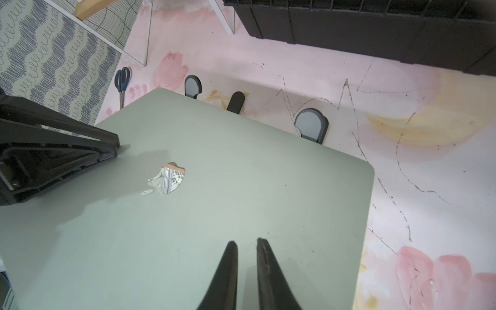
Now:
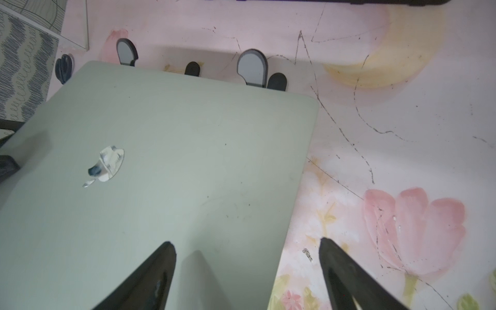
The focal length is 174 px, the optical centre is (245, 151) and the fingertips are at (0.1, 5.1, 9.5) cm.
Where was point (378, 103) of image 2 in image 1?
[422, 161]
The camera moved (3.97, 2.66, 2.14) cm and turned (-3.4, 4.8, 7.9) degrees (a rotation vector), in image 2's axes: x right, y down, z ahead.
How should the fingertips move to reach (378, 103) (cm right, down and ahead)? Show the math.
Same point in image 1: (422, 161)
Lens distortion: small, but non-square pixels can throw off triangulation
Depth ≈ 23.3 cm
Right of the camera ≈ 17.9 cm
Down from the camera ≈ -6.0 cm
Offset = (right, down, depth) − fingertips = (17.9, -6.0, 23.3) − (0.1, 5.1, 9.5) = (17.8, -11.1, 13.8) cm
Between the fingers? no
